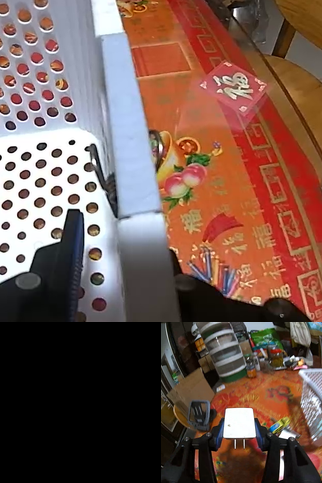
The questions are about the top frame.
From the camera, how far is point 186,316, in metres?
0.075 metres.
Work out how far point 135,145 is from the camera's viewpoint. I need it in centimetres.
8.2 centimetres.
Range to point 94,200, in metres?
0.202 metres.
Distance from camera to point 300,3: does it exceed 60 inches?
No.
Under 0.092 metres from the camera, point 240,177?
No.
